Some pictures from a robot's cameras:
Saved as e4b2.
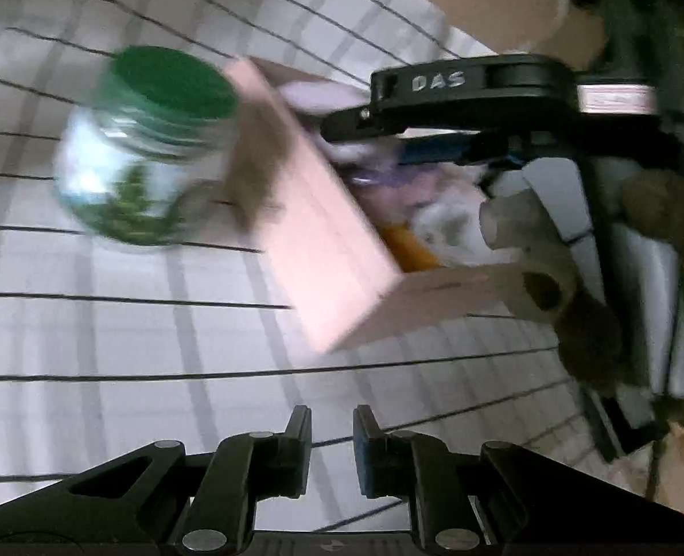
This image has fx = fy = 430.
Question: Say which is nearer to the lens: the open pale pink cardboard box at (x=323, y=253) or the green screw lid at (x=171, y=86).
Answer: the green screw lid

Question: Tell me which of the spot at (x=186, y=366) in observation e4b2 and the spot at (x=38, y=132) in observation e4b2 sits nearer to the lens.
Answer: the spot at (x=186, y=366) in observation e4b2

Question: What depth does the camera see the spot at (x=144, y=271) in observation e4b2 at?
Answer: 7.1 inches

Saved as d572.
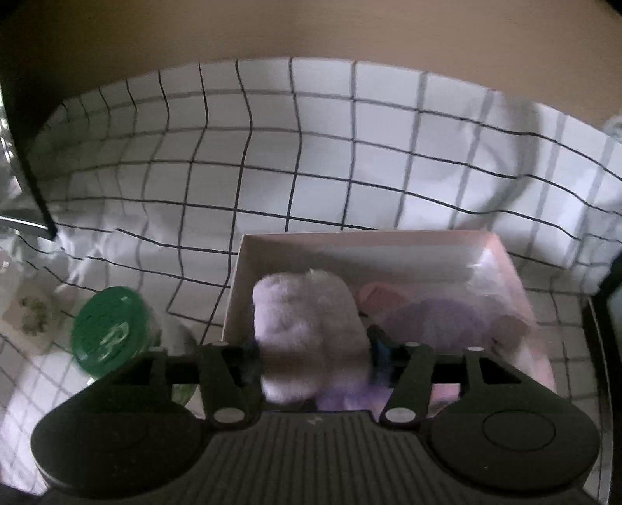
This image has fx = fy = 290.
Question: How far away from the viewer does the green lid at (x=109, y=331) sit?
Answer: 5.2 inches

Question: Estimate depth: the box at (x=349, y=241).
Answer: 7.9 inches

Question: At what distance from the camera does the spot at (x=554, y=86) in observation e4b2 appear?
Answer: 5.3 inches

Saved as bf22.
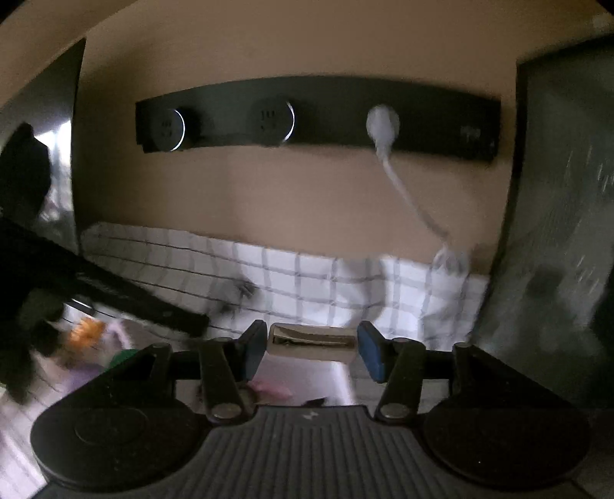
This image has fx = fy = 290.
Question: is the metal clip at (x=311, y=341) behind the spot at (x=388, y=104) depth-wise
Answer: no

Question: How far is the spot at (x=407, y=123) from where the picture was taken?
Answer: 10.6 inches

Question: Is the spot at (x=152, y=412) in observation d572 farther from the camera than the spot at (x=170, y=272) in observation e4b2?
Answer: no

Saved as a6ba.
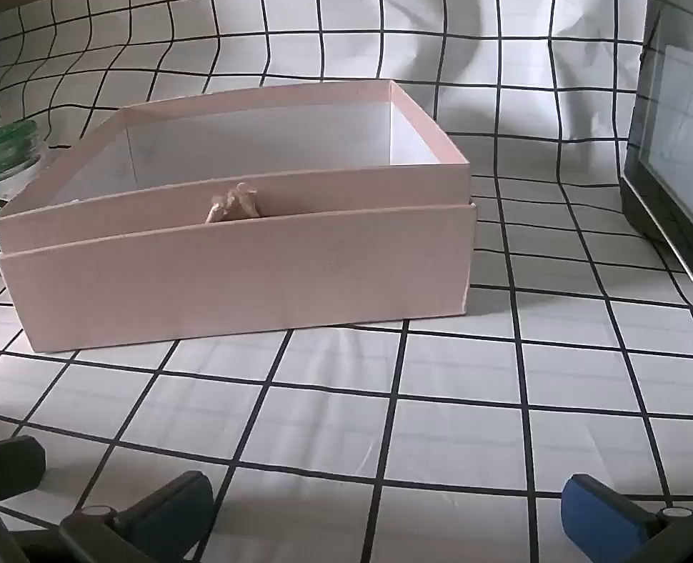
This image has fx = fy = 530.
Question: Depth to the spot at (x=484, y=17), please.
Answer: 13.8 inches

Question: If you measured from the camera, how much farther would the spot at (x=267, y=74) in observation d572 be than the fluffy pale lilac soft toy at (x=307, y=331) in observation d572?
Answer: 2.6 inches

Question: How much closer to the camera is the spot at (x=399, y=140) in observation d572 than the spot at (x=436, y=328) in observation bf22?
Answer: 5.4 inches

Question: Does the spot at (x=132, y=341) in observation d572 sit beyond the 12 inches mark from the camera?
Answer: no

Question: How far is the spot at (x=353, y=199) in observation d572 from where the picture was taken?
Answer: 9.3 inches

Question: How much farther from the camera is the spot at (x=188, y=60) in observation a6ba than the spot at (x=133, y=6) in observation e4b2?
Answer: 7.1 inches

